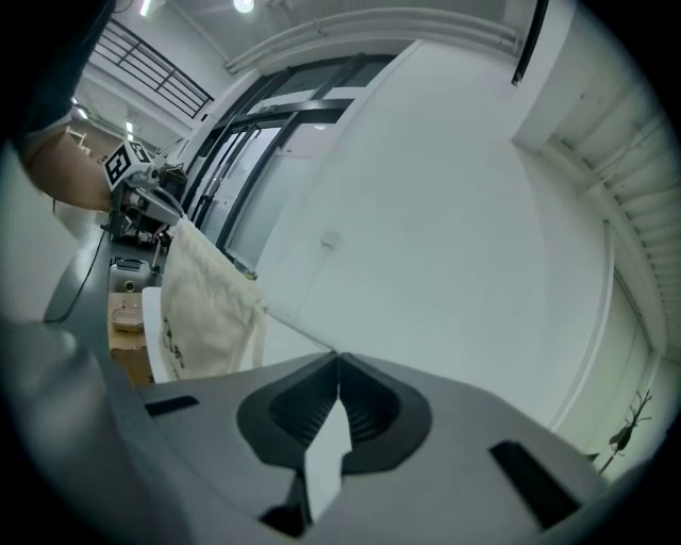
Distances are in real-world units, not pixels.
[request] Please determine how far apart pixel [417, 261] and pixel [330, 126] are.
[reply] Roughly 179.8 centimeters in a straight line.
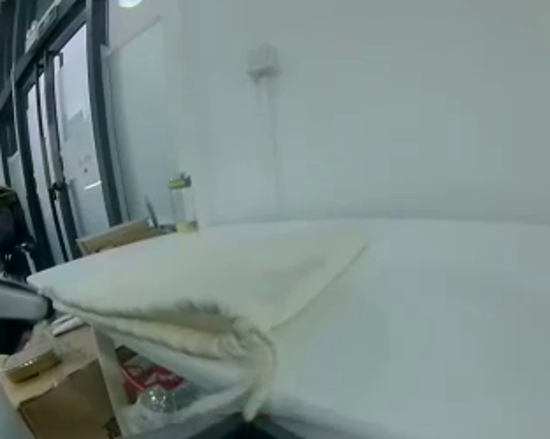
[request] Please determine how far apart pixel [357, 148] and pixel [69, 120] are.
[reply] Roughly 235.4 centimeters in a straight line.
